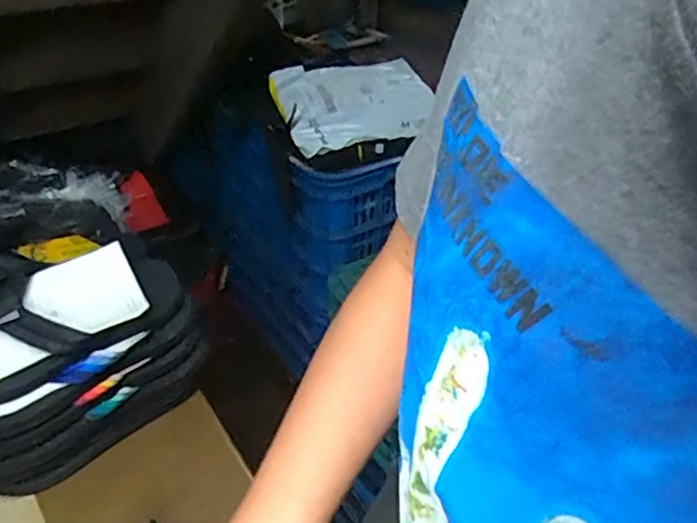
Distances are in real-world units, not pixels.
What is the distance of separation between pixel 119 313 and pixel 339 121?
646 mm

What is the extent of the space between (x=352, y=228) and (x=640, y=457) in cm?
95.3

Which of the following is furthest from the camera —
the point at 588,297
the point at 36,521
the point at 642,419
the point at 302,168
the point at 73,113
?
the point at 73,113

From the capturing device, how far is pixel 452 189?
23.9cm

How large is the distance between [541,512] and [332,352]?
201mm

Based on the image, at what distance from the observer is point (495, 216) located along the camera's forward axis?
8.44 inches

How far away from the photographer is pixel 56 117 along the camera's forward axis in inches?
57.42

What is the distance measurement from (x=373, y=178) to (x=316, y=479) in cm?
80.2

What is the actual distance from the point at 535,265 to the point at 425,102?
39.65 inches

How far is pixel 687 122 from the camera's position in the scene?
0.577 ft

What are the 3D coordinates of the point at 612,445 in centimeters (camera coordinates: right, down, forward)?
(7.3, 5.1, 17.3)

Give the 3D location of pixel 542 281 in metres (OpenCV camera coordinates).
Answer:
(0.061, 0.006, 0.198)

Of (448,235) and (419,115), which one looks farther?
(419,115)

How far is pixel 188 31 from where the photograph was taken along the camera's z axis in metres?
1.298

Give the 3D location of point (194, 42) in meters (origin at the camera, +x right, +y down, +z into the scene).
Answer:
(-0.331, -0.470, 1.341)

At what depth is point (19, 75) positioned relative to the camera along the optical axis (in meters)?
1.264

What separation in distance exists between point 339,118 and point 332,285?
11.96 inches

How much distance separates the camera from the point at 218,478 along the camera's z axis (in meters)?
0.650

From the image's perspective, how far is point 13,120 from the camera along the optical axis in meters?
1.400

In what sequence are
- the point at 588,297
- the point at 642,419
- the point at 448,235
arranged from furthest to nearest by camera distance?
the point at 448,235
the point at 588,297
the point at 642,419

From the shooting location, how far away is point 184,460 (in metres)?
0.676

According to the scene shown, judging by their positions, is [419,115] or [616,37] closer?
[616,37]

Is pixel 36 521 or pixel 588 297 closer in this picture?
pixel 588 297
